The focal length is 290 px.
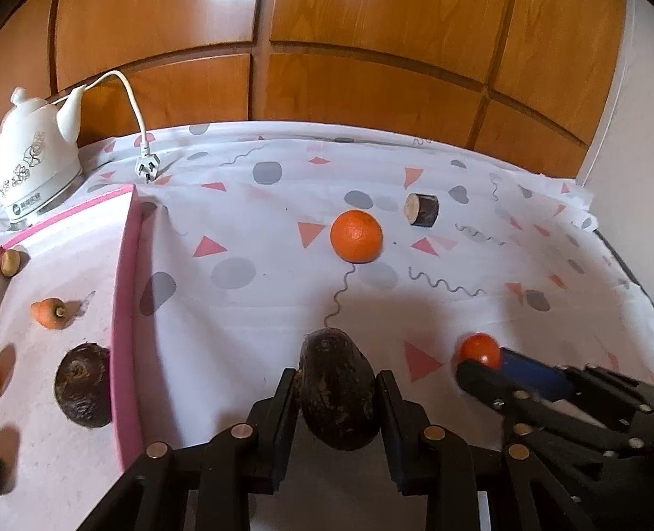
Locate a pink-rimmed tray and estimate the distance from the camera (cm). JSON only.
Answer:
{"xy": [127, 275], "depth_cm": 14.4}

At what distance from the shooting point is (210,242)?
0.695 feet

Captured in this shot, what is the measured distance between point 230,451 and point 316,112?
1.492ft

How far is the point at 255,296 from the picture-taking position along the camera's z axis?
0.580ft

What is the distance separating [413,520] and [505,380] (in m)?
0.08

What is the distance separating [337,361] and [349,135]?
0.39 meters

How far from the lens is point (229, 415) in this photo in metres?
0.11

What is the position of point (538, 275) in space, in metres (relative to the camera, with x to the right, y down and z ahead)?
(0.226, 0.004, 0.246)

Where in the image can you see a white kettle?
[30,159]

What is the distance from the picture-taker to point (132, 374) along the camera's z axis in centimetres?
11.1

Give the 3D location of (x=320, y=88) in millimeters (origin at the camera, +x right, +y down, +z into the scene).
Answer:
(-12, -277, 384)

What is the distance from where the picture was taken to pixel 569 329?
0.19 meters

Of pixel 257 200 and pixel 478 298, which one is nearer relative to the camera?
pixel 478 298

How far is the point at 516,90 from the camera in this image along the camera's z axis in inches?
15.02

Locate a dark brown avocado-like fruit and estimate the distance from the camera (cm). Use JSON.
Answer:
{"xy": [337, 391], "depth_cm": 9.1}

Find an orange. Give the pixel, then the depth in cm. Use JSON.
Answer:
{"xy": [356, 235], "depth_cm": 20.0}

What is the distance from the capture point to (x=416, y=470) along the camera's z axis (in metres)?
0.06

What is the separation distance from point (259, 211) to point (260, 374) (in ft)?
0.53

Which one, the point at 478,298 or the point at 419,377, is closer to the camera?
the point at 419,377

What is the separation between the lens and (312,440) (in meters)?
0.11

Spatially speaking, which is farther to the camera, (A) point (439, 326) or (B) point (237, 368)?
(A) point (439, 326)
